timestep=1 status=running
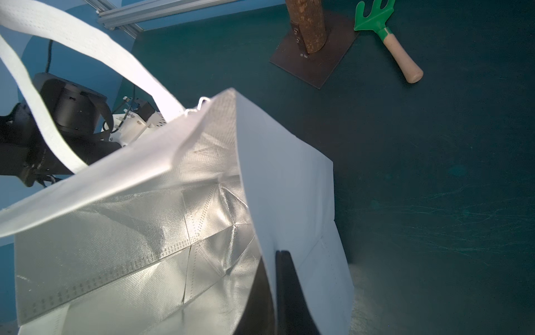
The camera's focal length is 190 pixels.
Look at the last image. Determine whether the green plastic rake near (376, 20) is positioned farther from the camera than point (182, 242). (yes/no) yes
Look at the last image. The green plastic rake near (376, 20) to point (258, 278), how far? about 0.442 m
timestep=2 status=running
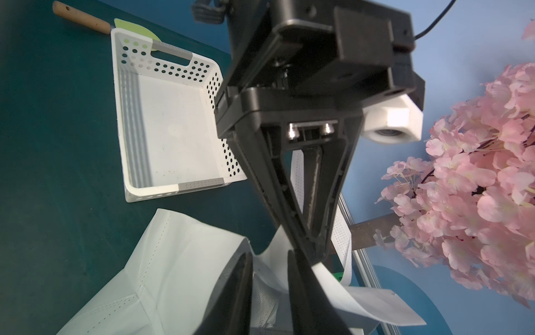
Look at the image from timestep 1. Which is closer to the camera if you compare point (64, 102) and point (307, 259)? point (307, 259)
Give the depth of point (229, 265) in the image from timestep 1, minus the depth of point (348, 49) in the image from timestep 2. 0.258 m
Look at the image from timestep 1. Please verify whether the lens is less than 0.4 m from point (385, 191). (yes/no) yes
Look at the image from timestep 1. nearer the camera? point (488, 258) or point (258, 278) point (258, 278)
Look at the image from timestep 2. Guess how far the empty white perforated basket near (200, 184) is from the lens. about 0.321 m
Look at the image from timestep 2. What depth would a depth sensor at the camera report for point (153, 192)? about 0.268 m
